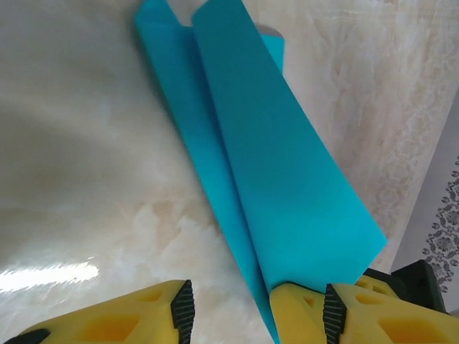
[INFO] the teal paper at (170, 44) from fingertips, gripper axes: 2.8 centimeters left / 6.4 centimeters up / 4.1 centimeters forward
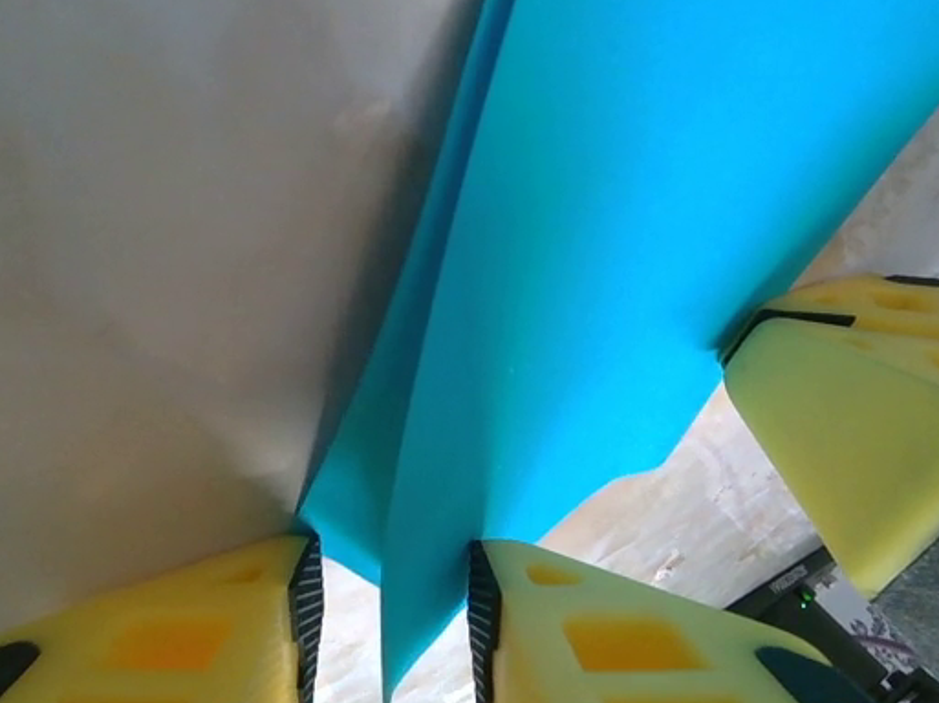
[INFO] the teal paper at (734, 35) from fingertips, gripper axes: 3.5 centimeters right / 6.5 centimeters up / 1.0 centimeters forward
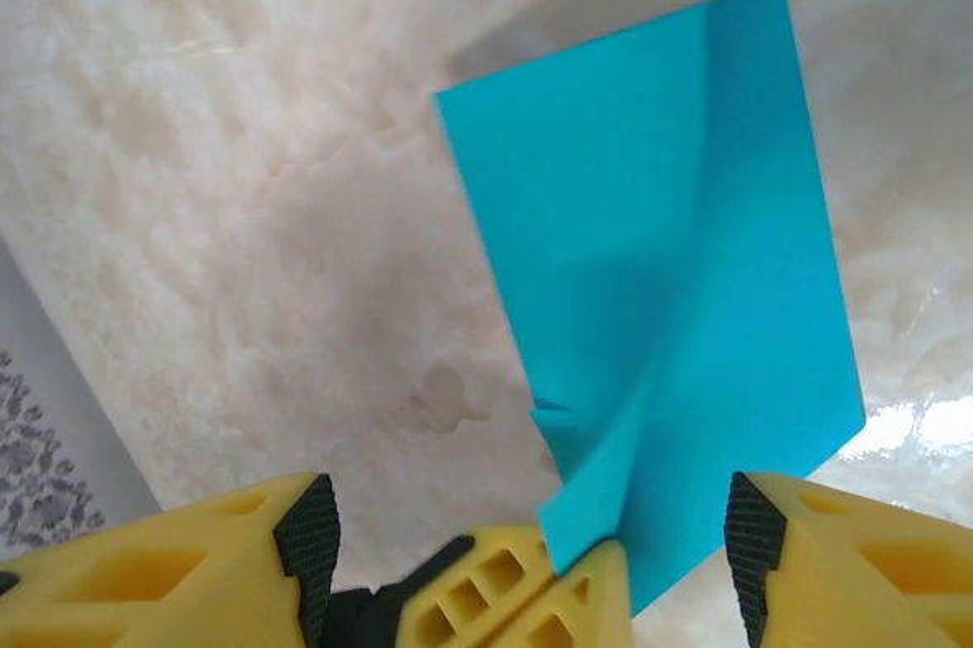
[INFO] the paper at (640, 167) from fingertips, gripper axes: 2.7 centimeters right / 2.3 centimeters up / 8.5 centimeters forward
